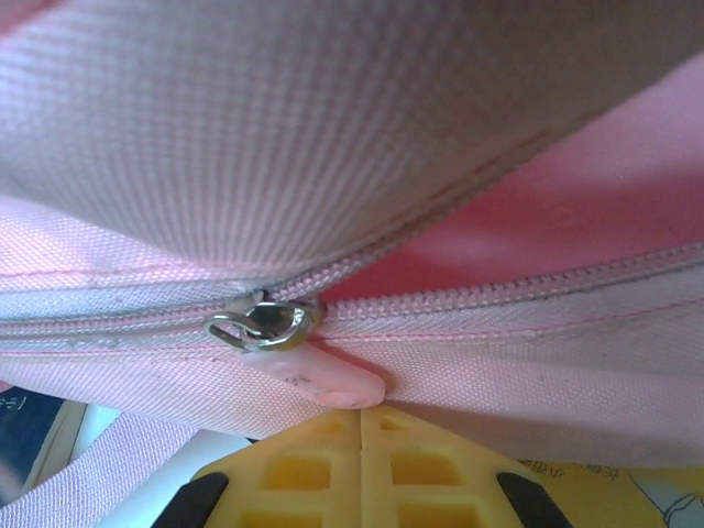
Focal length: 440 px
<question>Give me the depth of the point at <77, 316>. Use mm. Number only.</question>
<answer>84</answer>
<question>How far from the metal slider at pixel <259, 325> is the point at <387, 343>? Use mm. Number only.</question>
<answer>24</answer>
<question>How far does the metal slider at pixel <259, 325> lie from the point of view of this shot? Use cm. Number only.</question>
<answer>7.8</answer>
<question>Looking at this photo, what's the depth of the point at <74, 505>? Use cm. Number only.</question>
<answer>11.8</answer>
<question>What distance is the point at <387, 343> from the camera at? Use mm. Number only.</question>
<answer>83</answer>
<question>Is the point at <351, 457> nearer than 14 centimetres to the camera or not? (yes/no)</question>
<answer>Yes.</answer>
